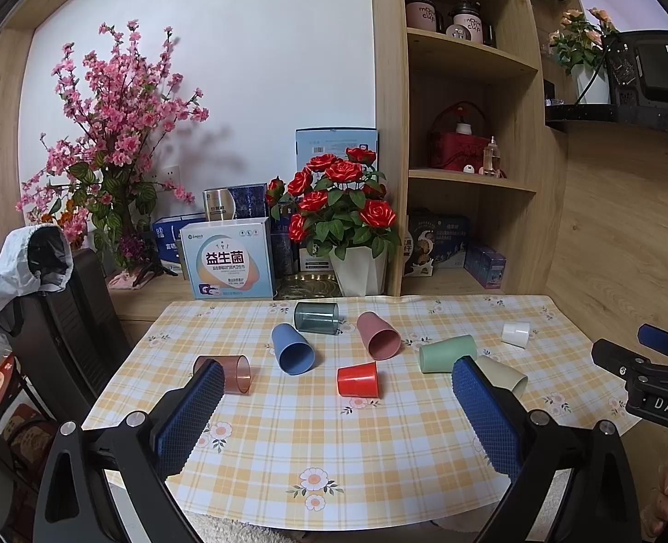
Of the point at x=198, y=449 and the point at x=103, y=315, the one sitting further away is the point at x=103, y=315.
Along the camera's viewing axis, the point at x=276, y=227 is 91.5 cm out.
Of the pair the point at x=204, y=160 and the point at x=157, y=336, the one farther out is the point at x=204, y=160.
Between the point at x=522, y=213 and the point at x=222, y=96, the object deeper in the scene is the point at x=222, y=96.
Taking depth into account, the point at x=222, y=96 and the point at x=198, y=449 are 109.3 cm apart.
